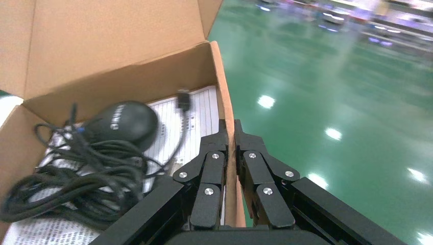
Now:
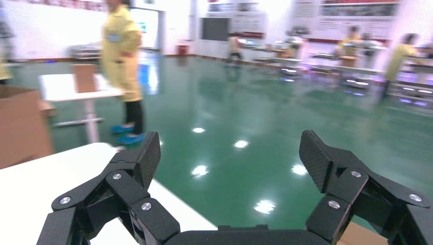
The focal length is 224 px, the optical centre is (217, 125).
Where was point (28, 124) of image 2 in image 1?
out of view
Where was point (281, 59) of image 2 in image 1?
out of view
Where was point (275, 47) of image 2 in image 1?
out of view
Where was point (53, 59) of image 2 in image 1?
out of view
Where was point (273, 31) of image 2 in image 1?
out of view
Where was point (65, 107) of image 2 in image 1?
out of view
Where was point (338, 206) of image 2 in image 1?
on the gripper
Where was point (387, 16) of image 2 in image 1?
out of view
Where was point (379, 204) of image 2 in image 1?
on the gripper
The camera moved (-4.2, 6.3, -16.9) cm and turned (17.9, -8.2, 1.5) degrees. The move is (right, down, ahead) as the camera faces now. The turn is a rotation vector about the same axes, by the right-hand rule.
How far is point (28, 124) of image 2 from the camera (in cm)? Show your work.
In image 1: out of view, so can't triangulate
Estimated depth ≈ 125.4 cm
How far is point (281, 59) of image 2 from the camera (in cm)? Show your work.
In image 1: out of view, so can't triangulate
Estimated depth ≈ 655.7 cm
